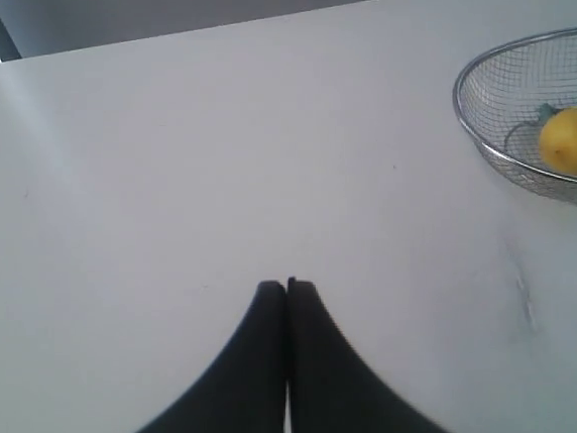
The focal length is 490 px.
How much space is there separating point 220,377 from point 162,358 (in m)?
0.301

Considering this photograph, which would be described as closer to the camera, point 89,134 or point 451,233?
point 451,233

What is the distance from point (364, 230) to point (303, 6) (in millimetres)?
639

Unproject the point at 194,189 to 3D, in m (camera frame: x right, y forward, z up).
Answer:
(-0.091, 0.475, 0.026)

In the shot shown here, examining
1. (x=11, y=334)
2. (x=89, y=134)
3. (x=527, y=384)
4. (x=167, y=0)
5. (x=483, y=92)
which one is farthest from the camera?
(x=167, y=0)

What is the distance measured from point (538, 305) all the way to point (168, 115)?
0.414 metres

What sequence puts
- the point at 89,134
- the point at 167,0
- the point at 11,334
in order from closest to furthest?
1. the point at 11,334
2. the point at 89,134
3. the point at 167,0

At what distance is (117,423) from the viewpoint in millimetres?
331

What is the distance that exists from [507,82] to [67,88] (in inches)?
20.45

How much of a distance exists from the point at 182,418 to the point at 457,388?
293 mm

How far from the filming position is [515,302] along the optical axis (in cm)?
35.9

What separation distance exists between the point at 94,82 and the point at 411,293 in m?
0.486

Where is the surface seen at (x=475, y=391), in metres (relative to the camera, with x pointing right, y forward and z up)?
(0.116, 0.321, -0.108)

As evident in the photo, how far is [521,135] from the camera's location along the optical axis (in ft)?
1.511

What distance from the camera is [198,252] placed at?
42.1cm

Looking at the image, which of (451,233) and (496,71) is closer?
(451,233)

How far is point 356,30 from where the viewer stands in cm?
64.4

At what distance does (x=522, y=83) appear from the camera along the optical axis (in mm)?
476

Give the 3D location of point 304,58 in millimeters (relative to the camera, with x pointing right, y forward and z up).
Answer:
(20, 615, 199)

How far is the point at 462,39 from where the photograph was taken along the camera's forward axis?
599mm

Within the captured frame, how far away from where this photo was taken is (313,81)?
578 millimetres

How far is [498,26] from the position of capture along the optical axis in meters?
0.608

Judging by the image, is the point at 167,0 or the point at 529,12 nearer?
the point at 529,12
